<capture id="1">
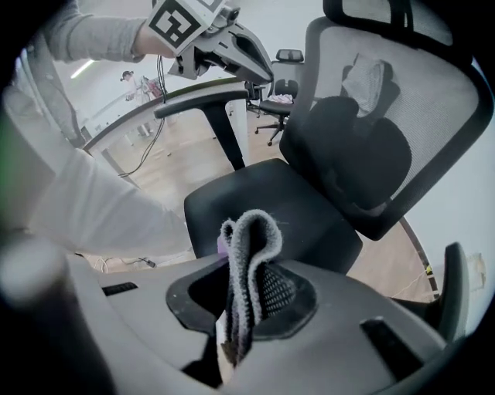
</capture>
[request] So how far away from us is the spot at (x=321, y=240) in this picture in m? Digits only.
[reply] 0.280
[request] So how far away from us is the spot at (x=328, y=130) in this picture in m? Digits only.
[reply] 0.260
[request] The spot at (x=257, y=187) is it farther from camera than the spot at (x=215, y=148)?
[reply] nope
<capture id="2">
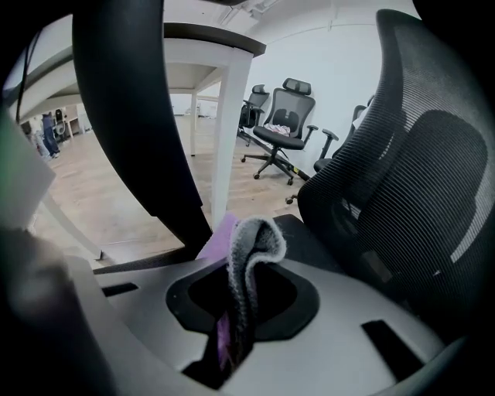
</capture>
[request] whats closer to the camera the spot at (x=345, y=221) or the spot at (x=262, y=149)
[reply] spot at (x=345, y=221)
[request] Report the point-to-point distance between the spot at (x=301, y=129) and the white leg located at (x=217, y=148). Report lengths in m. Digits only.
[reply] 1.279
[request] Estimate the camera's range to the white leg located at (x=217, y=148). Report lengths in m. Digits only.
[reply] 0.312
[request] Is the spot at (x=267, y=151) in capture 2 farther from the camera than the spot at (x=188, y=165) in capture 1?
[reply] yep
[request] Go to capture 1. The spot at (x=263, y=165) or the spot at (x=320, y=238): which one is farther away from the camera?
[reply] spot at (x=263, y=165)
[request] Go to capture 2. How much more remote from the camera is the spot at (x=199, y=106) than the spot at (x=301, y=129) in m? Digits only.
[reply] 2.064
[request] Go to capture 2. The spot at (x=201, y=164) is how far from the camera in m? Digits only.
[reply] 1.146
